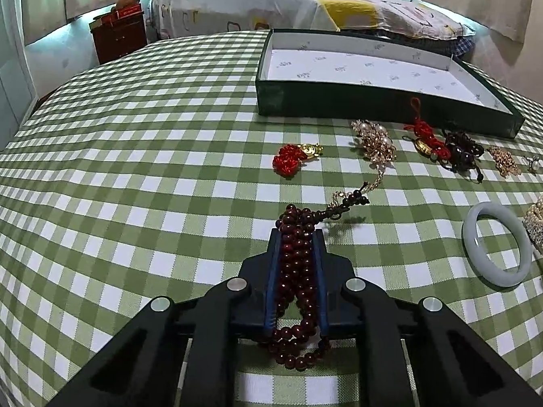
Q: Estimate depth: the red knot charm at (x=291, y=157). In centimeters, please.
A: 16.9 cm.
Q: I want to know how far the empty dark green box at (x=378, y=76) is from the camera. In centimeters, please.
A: 30.2 cm.
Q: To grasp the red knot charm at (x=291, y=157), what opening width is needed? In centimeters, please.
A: 1.8 cm.
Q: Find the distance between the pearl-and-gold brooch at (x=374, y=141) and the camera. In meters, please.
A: 0.184 m.
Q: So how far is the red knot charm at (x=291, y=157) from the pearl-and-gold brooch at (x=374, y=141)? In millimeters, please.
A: 66 mm.
